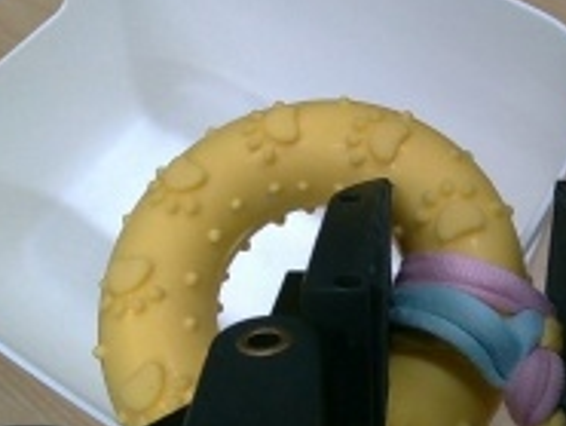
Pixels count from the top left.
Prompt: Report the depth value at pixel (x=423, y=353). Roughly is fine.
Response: 9 cm

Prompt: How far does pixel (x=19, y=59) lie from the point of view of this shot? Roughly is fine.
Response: 34 cm

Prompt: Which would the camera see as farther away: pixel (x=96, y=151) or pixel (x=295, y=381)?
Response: pixel (x=96, y=151)

